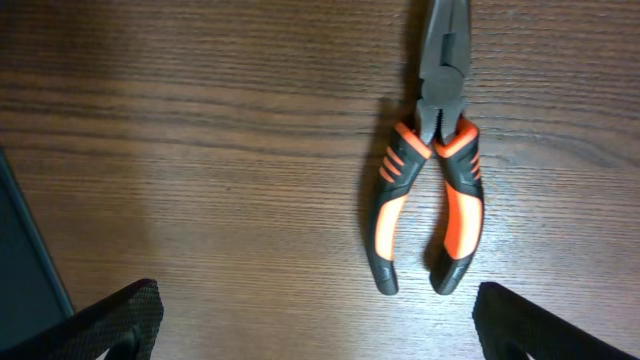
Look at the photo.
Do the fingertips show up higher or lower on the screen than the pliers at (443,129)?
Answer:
Lower.
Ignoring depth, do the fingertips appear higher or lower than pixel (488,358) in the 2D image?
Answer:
Higher.
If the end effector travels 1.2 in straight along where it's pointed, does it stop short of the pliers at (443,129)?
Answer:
Yep.
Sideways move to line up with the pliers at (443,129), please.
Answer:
0.051 m right.
